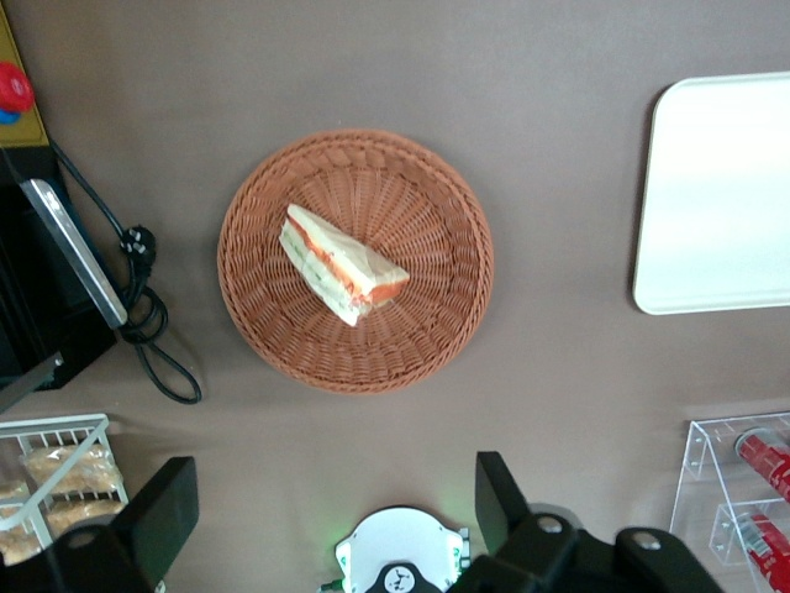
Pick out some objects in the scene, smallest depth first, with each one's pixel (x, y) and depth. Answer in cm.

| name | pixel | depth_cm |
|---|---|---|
| packaged bread | [351, 278] | 44.8 |
| black appliance | [46, 309] | 46.5 |
| round wicker basket | [386, 190] | 51.8 |
| white tray | [715, 234] | 55.8 |
| packaged bread | [96, 470] | 62.2 |
| packaged bread | [63, 514] | 63.4 |
| clear plastic bin | [716, 486] | 69.5 |

